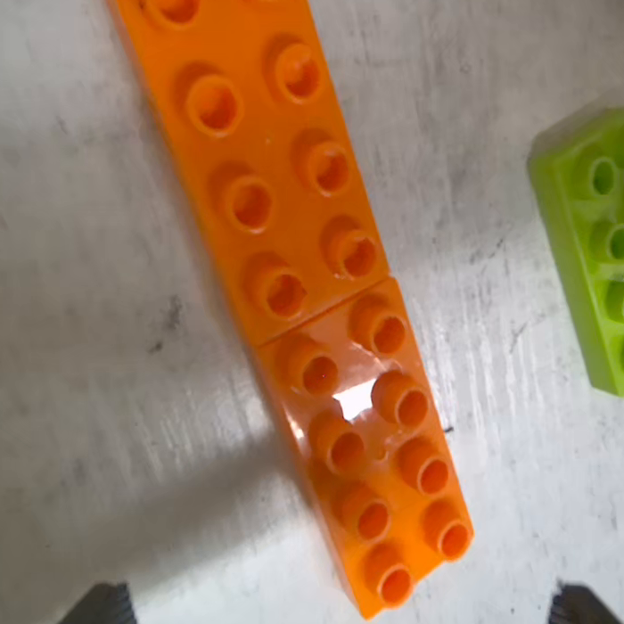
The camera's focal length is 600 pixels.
| the orange brick at (341, 371) width across | 3.2 cm |
| camera-to-orange brick at (341, 371) distance | 11.7 cm |
